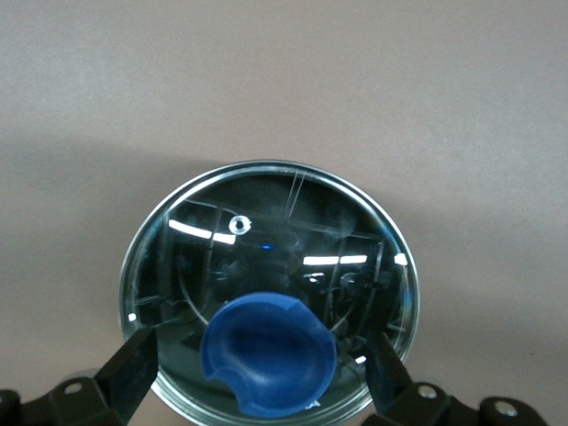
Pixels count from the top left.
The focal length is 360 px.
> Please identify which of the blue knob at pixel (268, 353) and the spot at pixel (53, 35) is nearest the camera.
the blue knob at pixel (268, 353)
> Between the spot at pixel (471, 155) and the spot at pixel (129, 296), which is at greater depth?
the spot at pixel (471, 155)
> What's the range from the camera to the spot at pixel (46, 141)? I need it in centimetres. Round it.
27 cm
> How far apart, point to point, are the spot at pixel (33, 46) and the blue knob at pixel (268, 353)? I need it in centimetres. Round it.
28 cm
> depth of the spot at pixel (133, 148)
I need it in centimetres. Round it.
27 cm
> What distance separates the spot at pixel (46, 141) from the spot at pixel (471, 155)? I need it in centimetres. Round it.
33 cm
